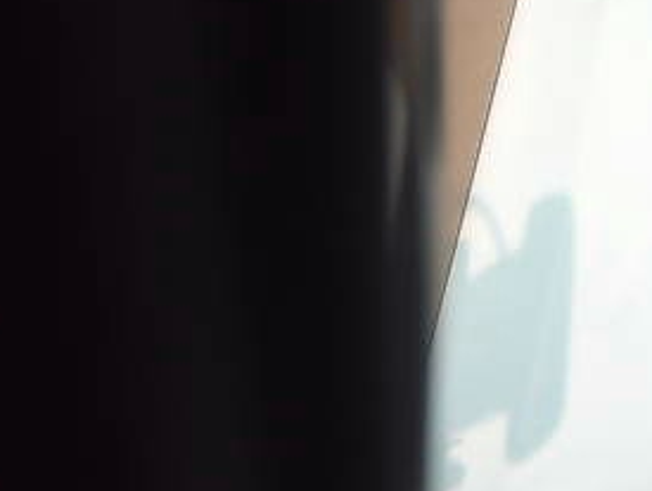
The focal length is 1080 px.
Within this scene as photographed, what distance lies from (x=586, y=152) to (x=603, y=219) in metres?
0.031

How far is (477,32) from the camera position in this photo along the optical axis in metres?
0.398

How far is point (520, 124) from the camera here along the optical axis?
1.227 feet

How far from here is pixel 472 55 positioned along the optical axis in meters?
0.395

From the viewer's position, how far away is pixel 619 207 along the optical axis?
0.988 feet

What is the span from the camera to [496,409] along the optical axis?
32.1cm

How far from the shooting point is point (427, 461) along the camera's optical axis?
0.347 m

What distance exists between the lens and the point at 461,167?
38.8 cm

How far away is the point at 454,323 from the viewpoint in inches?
14.38

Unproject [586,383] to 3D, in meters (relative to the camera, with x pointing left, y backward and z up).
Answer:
(-0.070, -0.285, -0.037)

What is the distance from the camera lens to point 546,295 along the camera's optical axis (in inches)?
12.58

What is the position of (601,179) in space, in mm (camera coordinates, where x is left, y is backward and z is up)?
(-82, -315, 20)

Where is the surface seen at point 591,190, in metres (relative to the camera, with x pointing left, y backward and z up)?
(-0.080, -0.318, 0.016)
